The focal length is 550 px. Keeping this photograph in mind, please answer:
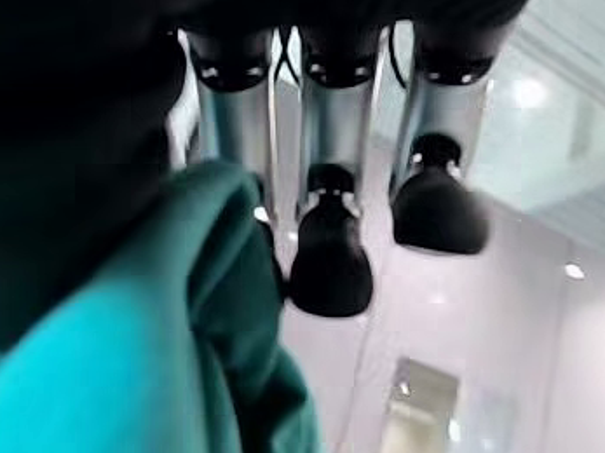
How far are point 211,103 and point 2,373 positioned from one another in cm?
6.5

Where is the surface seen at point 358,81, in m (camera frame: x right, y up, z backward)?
(0.011, 0.029, -0.113)

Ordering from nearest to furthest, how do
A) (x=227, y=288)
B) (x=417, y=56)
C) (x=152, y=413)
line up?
(x=152, y=413)
(x=227, y=288)
(x=417, y=56)

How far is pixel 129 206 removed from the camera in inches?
2.80

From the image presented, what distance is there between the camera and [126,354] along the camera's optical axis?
0.059 m

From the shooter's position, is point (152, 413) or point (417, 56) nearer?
point (152, 413)

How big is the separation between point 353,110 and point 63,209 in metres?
0.069

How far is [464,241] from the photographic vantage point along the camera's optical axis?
0.111 metres

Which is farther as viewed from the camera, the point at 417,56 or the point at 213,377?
the point at 417,56

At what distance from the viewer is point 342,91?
0.375 feet

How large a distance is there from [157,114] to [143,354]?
0.095ft

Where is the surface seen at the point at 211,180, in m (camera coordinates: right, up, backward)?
(-0.013, 0.007, -0.081)

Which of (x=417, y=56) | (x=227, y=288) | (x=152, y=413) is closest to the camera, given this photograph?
(x=152, y=413)

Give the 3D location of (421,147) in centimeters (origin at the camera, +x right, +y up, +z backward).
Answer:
(2.5, 1.7, -12.0)

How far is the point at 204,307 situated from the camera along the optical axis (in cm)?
7.7

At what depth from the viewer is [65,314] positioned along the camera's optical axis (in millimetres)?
63

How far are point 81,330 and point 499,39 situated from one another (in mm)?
81

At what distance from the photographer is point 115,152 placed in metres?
0.066

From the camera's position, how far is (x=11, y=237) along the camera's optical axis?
0.065 meters

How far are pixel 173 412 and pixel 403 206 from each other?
0.236 ft

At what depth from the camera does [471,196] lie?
0.115m

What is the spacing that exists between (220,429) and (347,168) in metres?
0.072

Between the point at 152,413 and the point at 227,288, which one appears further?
the point at 227,288
